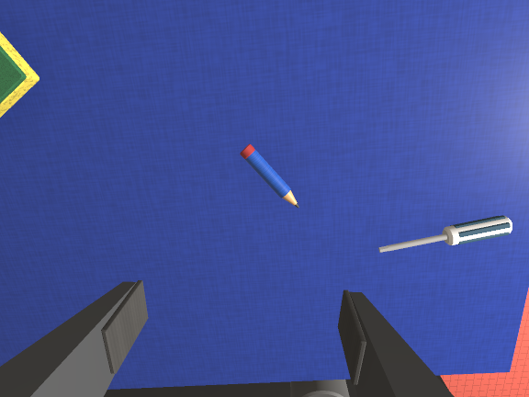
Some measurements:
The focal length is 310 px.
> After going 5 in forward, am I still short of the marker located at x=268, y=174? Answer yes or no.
yes
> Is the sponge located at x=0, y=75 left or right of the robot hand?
left
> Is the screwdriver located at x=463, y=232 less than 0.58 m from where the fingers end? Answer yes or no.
yes
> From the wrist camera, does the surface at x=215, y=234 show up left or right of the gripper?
left
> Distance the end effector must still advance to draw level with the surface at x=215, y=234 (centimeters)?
~24.3 cm
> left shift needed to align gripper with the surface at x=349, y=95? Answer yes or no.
no
